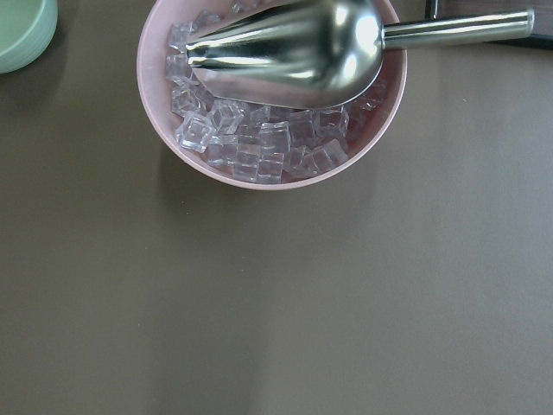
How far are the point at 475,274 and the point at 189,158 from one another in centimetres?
27.0

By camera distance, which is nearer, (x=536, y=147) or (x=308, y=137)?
(x=308, y=137)

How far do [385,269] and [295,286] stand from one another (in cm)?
8.4

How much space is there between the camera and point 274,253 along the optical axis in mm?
367

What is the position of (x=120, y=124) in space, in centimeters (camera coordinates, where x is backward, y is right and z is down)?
(-39.2, -15.4, -8.1)

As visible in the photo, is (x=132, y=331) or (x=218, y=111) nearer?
(x=218, y=111)

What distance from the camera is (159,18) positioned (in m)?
0.315

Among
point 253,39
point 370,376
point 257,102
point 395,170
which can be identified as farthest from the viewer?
point 395,170

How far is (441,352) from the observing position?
34.9 centimetres

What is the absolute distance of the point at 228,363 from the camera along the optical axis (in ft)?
1.156

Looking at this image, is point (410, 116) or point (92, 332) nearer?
point (92, 332)

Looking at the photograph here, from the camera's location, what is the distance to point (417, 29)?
0.278 m

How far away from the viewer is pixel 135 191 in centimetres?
38.0

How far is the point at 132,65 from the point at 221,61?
0.149 m

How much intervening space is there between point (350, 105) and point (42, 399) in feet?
1.211

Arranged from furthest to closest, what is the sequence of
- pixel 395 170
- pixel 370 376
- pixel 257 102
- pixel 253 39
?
pixel 395 170 → pixel 370 376 → pixel 257 102 → pixel 253 39

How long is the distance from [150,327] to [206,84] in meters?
0.217

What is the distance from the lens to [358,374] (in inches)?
13.70

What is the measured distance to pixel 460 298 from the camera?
0.356 meters

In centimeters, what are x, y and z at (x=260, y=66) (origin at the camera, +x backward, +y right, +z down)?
(-29.4, -1.3, -10.3)

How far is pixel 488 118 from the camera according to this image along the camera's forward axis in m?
0.383

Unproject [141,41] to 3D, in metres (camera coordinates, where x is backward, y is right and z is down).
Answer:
(-0.307, -0.105, -0.126)

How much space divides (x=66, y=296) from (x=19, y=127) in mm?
174
